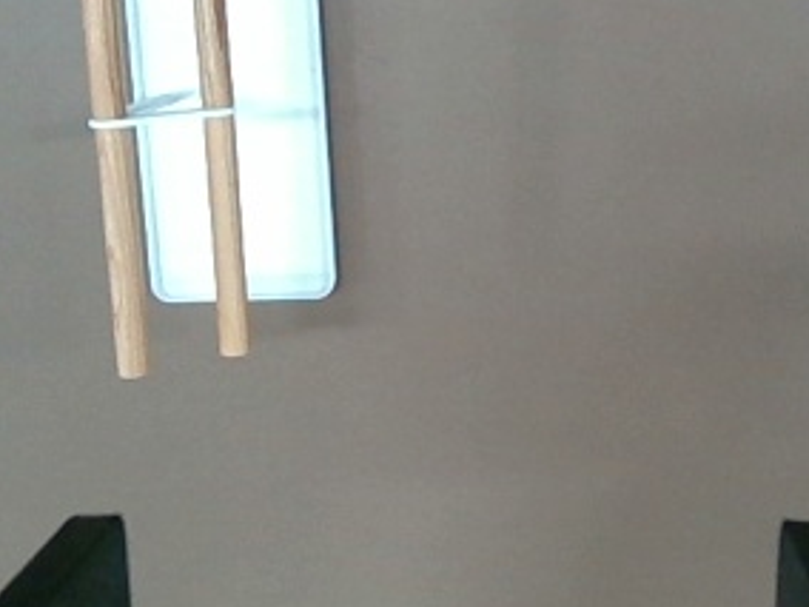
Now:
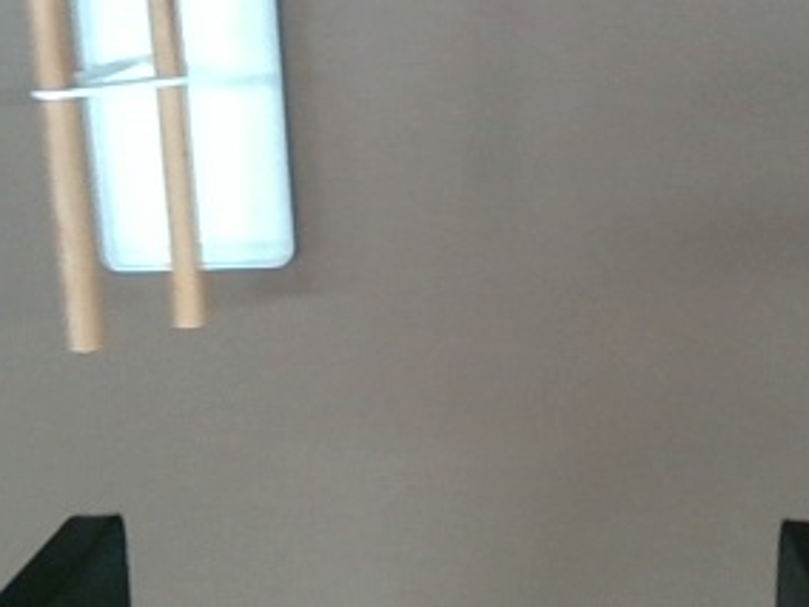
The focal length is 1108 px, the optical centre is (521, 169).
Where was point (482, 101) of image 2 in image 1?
[524, 133]
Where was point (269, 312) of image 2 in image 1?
[311, 342]
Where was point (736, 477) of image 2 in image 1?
[779, 514]
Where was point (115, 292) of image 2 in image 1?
[162, 320]
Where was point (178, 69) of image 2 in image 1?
[225, 101]
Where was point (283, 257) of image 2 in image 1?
[325, 289]
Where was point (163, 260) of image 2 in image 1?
[209, 290]
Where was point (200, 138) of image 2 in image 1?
[247, 169]
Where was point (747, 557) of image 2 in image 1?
hidden
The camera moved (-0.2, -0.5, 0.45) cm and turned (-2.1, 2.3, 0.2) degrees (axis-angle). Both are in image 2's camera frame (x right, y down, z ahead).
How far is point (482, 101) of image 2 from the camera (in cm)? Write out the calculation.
Same point in image 1: (524, 133)
Lens distortion: small
Corrected for the turn = (524, 133) rotated by (2.1, -2.3, -0.2) degrees = (479, 92)
Shift in y = 92 - 101 = -9 px, too small to triangulate
Estimated depth: about 61.3 cm
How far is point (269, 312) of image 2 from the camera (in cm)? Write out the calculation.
Same point in image 1: (311, 342)
Lens distortion: small
Corrected for the turn = (311, 342) rotated by (2.1, -2.3, -0.2) degrees = (266, 303)
Shift in y = 303 - 312 = -9 px, too small to triangulate
Estimated depth: about 63.5 cm
